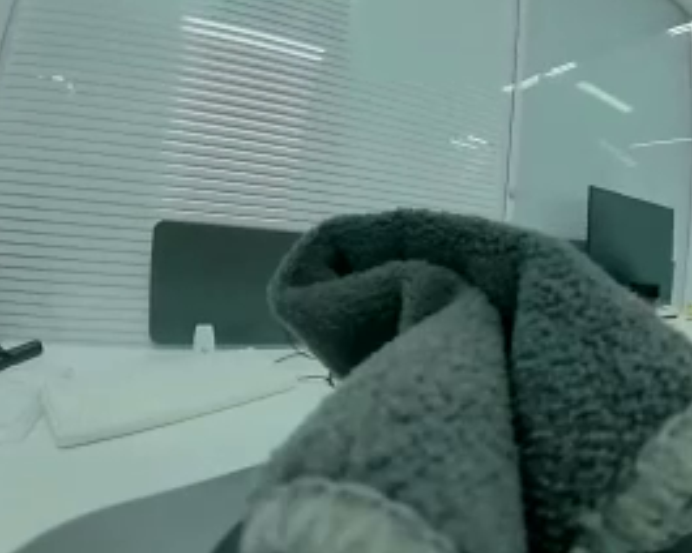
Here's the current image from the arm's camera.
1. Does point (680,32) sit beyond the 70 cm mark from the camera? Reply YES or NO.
YES
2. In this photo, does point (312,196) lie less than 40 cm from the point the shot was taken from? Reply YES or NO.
NO
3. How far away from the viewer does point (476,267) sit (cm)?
about 10.0 cm
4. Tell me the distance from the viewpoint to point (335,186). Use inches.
about 35.3 in
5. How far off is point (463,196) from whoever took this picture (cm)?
about 101.1 cm
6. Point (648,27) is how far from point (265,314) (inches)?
about 77.7 in
